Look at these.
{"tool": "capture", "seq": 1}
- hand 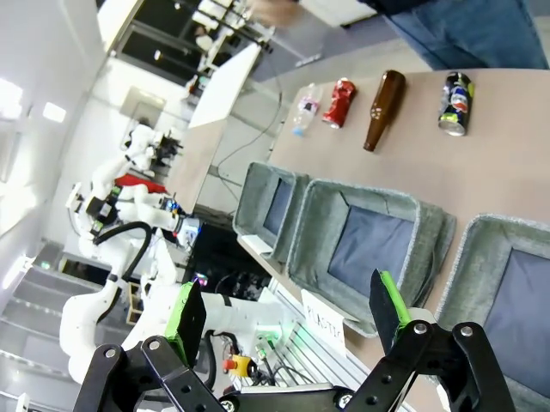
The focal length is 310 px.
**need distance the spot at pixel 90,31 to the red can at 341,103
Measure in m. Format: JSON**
{"answer_m": 4.68}

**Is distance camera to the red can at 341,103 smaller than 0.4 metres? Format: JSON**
{"answer": false}

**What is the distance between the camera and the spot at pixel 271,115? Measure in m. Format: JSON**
{"answer_m": 2.75}

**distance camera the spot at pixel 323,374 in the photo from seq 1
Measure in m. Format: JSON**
{"answer_m": 0.75}

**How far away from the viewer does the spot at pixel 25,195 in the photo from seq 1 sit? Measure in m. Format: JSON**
{"answer_m": 3.44}

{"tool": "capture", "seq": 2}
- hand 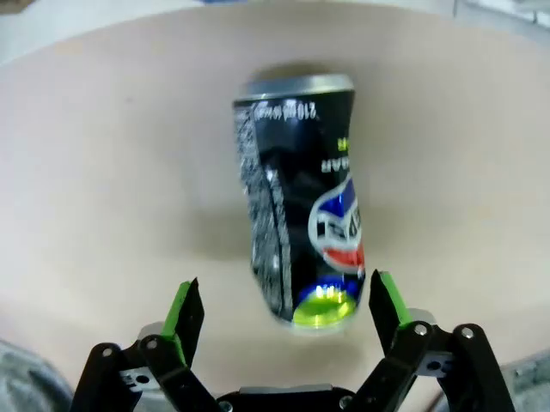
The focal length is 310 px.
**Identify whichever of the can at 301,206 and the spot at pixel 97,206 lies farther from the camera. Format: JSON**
{"answer": "spot at pixel 97,206"}

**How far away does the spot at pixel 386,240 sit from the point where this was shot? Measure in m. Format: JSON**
{"answer_m": 0.17}

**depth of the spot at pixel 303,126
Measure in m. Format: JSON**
{"answer_m": 0.11}

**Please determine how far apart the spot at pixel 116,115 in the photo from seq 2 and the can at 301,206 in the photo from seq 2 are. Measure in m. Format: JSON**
{"answer_m": 0.12}

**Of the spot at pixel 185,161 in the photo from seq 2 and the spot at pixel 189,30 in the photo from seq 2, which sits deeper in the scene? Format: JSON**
{"answer": "spot at pixel 185,161 in the photo from seq 2"}

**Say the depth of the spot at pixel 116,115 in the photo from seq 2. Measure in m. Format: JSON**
{"answer_m": 0.15}

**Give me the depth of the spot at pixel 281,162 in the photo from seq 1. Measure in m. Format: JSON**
{"answer_m": 1.02}

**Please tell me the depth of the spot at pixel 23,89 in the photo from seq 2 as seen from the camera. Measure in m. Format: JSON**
{"answer_m": 0.15}

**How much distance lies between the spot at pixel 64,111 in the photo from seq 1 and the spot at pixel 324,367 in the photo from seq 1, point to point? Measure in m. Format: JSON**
{"answer_m": 4.94}

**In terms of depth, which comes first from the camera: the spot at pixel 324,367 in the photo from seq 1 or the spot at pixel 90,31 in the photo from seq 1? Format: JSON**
{"answer": "spot at pixel 324,367 in the photo from seq 1"}

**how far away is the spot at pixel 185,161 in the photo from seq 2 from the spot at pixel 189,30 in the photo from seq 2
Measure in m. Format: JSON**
{"answer_m": 0.07}

